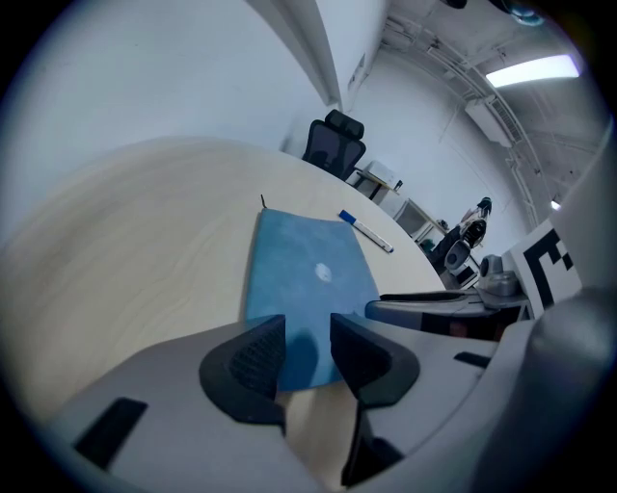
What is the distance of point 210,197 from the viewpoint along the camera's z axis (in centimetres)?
19.5

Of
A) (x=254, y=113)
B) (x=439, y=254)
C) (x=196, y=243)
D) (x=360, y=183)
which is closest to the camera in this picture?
(x=196, y=243)

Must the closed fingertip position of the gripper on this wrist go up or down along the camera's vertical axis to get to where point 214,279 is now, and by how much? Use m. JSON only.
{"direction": "up", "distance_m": 0.021}

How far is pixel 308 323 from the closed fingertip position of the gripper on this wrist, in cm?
1.7

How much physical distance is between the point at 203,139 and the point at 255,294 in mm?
618

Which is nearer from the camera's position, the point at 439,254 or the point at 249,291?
the point at 249,291

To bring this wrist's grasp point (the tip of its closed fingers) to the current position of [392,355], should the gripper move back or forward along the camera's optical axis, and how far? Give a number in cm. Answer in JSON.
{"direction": "back", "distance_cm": 6.1}

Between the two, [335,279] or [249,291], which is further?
[335,279]

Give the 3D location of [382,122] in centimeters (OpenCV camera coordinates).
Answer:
(136.9, -228.0, 206.5)

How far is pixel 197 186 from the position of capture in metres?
0.20

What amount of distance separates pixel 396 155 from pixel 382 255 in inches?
122.42

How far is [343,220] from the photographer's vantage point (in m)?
0.32

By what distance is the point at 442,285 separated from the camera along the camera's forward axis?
1.074 feet

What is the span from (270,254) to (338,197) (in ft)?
1.14

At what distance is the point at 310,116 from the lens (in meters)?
1.31

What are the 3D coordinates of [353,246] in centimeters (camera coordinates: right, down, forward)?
(5.9, 0.3, 18.9)

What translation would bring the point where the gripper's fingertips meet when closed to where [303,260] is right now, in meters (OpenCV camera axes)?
(-0.014, -0.037, 0.036)

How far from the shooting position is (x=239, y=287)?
4.96 inches

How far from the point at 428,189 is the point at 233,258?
3679 mm

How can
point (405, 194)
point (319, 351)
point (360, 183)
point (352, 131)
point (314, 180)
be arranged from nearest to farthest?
point (319, 351), point (314, 180), point (352, 131), point (360, 183), point (405, 194)

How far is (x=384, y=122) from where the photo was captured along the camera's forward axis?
2.06 meters

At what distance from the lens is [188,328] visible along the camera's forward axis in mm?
83

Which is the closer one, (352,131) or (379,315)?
(379,315)

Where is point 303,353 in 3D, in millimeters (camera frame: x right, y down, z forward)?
(-4, 89, 102)

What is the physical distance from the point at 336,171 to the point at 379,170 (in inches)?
66.48

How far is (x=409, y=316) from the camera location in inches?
3.67

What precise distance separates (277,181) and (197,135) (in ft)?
1.55
